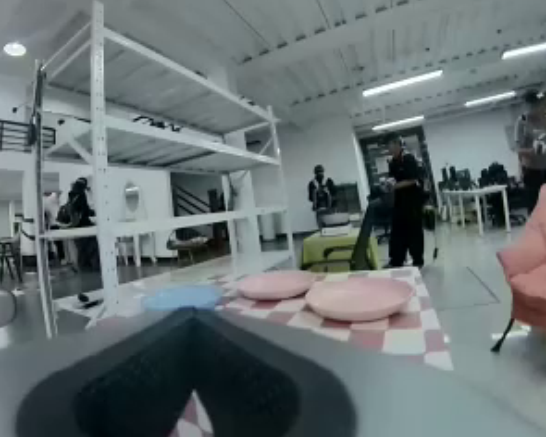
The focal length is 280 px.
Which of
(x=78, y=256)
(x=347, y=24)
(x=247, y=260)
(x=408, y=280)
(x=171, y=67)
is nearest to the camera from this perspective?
(x=408, y=280)

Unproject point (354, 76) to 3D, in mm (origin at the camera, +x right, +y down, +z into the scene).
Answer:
(1417, -2240, 4271)

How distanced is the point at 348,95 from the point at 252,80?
2.03m

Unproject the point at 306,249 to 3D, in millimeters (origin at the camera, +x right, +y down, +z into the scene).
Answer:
(330, 302, 2830)

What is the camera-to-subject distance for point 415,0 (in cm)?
244.2

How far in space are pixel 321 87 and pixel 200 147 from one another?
3.79 meters

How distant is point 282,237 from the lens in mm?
6387

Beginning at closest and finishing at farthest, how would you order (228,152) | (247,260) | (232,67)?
(228,152) → (247,260) → (232,67)

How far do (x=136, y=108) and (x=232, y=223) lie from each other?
152.2 centimetres

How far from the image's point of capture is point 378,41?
128.10 inches

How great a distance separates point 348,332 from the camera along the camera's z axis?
55.2cm

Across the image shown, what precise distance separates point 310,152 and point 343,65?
221.0 cm

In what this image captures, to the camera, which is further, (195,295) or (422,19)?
(422,19)

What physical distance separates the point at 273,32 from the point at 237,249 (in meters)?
2.40

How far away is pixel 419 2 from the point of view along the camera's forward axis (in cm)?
244.1

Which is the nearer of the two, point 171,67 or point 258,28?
point 171,67

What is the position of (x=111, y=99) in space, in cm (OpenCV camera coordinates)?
(-100.8, -76.1, 147.1)

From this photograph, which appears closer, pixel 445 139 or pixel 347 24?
pixel 347 24

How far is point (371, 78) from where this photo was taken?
14.600ft

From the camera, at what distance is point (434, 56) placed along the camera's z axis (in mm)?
3873

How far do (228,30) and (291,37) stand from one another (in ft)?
2.61

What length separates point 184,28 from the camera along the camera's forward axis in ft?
7.41

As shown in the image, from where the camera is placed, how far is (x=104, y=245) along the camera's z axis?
32.94 inches
